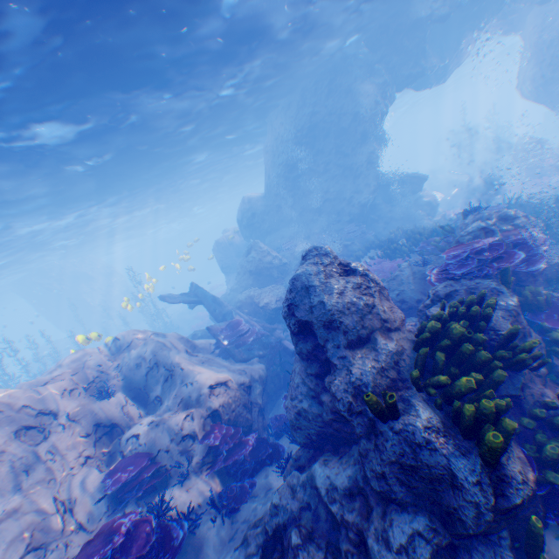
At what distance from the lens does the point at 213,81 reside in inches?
524

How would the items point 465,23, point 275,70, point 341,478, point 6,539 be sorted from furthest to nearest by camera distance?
point 465,23 → point 275,70 → point 6,539 → point 341,478

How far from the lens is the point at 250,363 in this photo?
11.3m

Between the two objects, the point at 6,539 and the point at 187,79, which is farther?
the point at 187,79

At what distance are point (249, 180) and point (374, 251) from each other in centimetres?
3205

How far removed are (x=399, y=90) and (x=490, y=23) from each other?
6.04 m

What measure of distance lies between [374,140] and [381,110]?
2849 millimetres

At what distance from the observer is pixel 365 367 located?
4.43m

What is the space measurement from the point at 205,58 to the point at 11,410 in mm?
13543

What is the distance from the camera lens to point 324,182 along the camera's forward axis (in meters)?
20.7

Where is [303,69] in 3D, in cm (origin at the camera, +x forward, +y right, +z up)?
(1620, 139, 1218)

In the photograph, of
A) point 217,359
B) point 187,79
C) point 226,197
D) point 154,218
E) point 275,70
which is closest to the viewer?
point 217,359

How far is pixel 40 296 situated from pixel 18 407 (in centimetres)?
4217

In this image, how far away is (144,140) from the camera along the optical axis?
15828mm

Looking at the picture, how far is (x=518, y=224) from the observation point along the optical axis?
7395mm

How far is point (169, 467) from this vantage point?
6.49 meters

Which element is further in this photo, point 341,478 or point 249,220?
point 249,220

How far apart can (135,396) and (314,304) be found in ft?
24.8

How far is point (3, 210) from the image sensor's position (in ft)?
53.8

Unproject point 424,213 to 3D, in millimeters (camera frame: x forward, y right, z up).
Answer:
(19625, 10211, 4630)

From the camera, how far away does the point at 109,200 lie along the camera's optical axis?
75.7 ft

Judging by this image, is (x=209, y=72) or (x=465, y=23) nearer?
(x=209, y=72)

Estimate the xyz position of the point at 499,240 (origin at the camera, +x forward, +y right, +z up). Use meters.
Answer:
(6.44, 5.06, 0.90)
